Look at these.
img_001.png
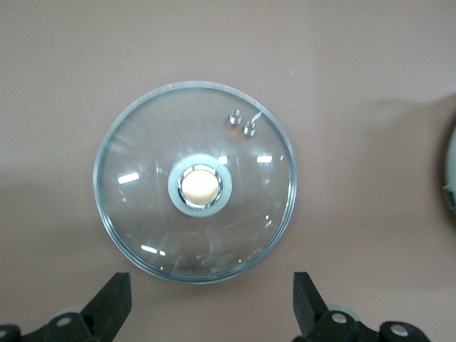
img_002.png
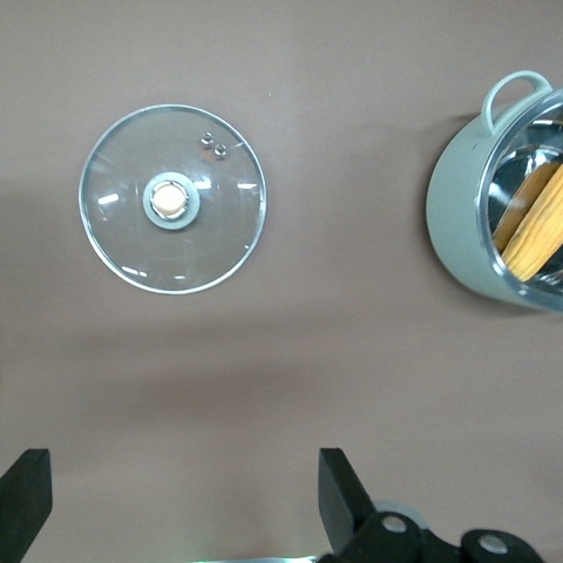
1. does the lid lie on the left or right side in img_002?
Left.
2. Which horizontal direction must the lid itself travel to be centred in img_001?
Right.
